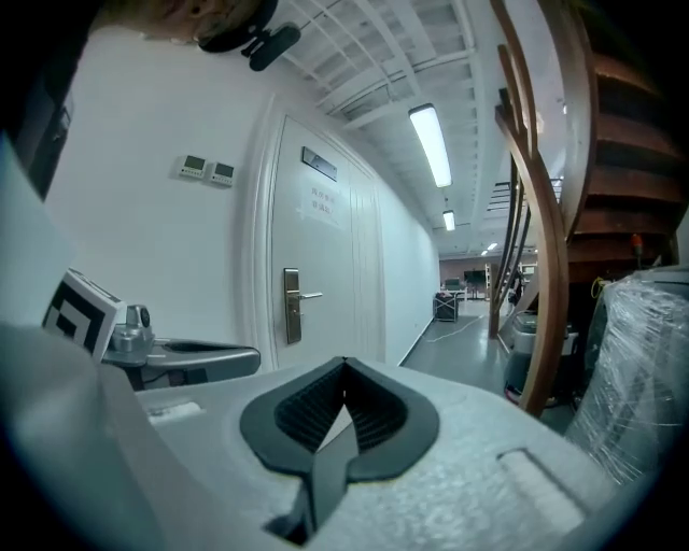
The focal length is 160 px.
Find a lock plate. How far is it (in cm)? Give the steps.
Pixel: (292, 306)
Opposite edges: (291, 268), (296, 342)
Size in pixels = √((296 - 291)² + (342 - 268)²) = 74 px
Real size ≈ 33.1 cm
Depth = focal length · real size / size in pixels = 160 · 33.1 / 74 = 71.6 cm
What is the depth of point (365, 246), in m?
1.185
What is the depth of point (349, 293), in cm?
101.0
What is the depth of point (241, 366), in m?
0.142
